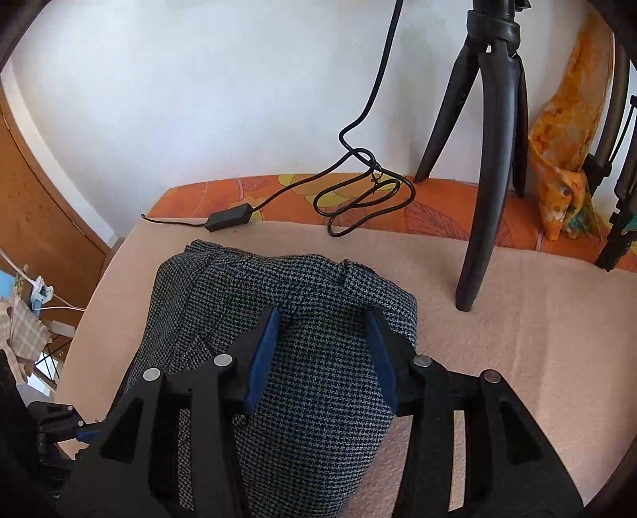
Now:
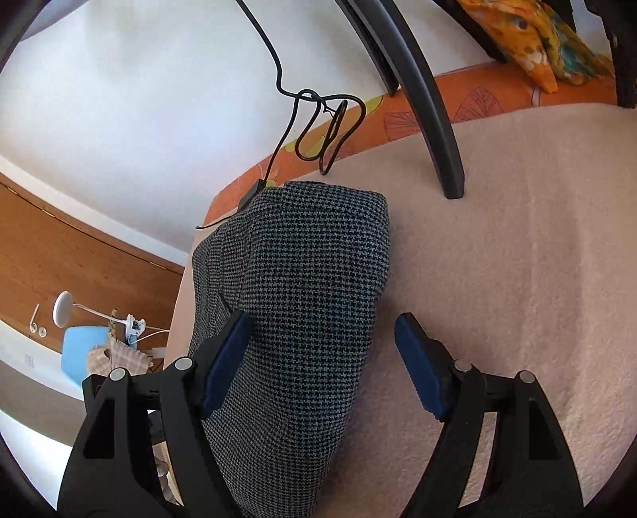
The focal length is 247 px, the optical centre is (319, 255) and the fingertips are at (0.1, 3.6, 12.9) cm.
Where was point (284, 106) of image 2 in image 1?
[302, 142]
